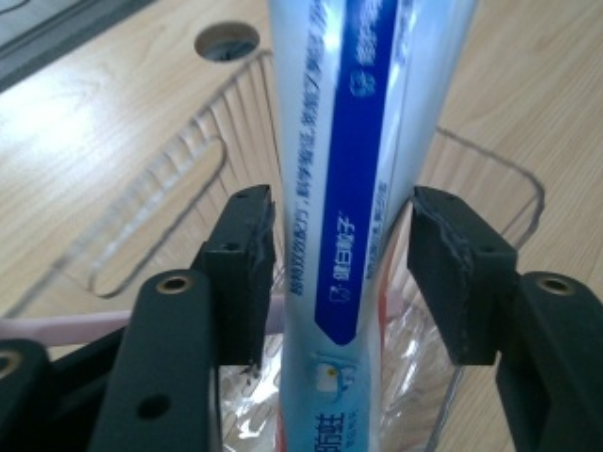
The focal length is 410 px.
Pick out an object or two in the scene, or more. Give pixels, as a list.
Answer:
- clear basket (151, 177)

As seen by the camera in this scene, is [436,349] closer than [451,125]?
Yes

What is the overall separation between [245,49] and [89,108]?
11.9 cm

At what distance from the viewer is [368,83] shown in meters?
0.07

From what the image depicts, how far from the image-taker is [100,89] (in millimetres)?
288

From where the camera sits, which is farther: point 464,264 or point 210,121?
point 210,121

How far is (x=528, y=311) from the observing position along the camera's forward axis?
0.217ft

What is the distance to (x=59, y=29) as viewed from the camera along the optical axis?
1332 millimetres

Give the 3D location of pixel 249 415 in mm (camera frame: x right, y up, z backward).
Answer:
(-22, -82, -178)

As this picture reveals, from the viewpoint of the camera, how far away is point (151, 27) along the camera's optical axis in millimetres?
321

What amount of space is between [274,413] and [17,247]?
0.17 m

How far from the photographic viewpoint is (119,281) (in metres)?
0.21

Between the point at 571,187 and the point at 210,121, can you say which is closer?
the point at 571,187

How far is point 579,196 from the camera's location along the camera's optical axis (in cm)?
22.4

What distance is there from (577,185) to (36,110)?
1.134ft

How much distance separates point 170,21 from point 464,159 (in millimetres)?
248

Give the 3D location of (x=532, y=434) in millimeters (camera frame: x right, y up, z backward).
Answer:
(37, -34, -64)

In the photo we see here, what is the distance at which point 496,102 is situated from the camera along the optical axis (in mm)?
263
